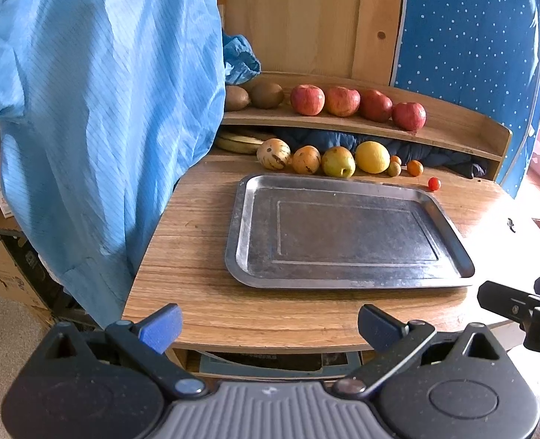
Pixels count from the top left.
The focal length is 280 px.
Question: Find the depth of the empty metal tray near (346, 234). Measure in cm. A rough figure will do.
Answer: 32

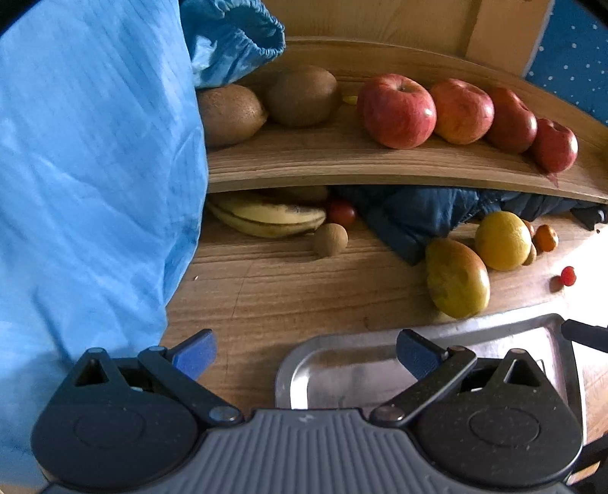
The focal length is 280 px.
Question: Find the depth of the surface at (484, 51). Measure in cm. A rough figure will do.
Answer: 19

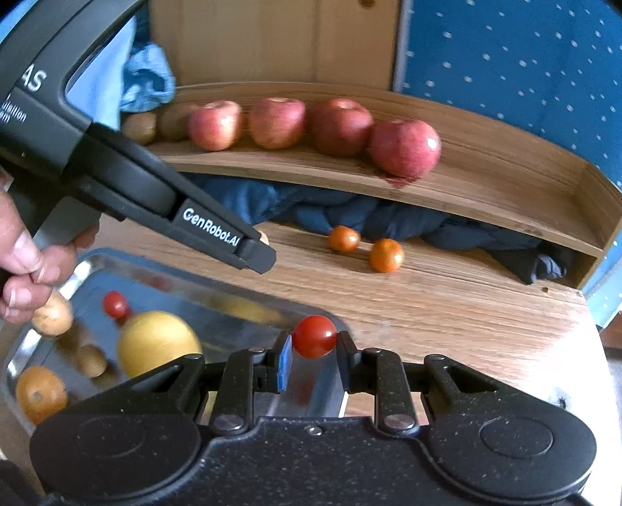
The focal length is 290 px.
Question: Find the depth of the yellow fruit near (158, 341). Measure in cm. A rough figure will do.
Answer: 16

